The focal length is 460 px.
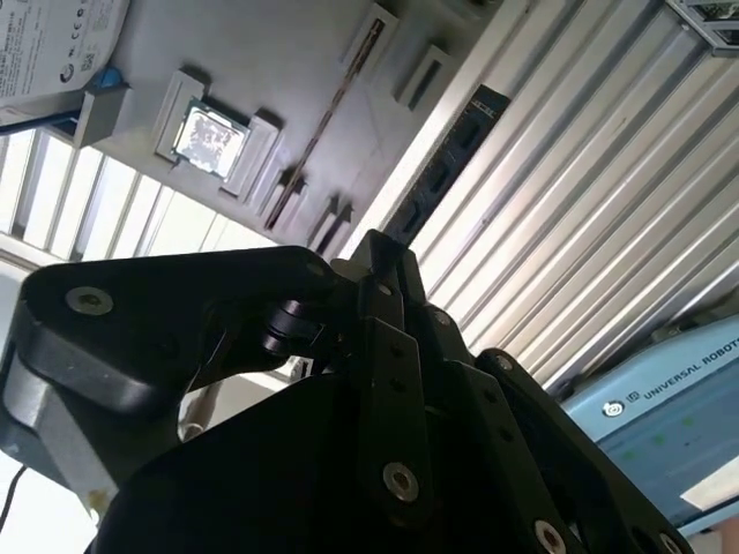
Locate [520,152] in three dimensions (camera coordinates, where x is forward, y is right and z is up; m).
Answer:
(0.293, 0.097, 0.079)

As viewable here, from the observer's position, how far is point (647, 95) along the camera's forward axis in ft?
0.90

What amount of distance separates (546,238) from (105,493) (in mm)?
312

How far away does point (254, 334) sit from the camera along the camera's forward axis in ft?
0.34

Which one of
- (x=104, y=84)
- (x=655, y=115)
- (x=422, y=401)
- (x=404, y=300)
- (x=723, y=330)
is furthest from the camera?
(x=723, y=330)

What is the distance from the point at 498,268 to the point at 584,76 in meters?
0.14

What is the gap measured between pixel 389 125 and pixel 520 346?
206 millimetres

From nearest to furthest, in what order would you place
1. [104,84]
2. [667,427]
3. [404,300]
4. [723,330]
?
[404,300], [104,84], [723,330], [667,427]

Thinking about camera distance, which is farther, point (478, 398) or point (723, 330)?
point (723, 330)

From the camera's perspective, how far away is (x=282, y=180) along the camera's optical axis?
0.949ft

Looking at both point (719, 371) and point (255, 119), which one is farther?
point (719, 371)

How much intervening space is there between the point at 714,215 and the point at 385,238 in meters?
0.29

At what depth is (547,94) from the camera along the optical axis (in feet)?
0.90

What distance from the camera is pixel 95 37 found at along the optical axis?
0.742ft

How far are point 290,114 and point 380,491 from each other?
25.2 cm

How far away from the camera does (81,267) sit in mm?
78

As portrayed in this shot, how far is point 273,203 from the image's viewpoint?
28.1cm

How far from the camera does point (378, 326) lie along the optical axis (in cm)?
9.8

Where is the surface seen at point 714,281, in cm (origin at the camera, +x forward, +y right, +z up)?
(34.0, 26.0, -0.4)

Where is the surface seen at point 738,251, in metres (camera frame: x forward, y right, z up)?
(0.327, 0.268, 0.018)

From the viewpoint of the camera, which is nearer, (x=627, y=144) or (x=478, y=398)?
(x=478, y=398)

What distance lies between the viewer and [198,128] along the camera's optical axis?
26.5 cm

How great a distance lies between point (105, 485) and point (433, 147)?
0.27 m
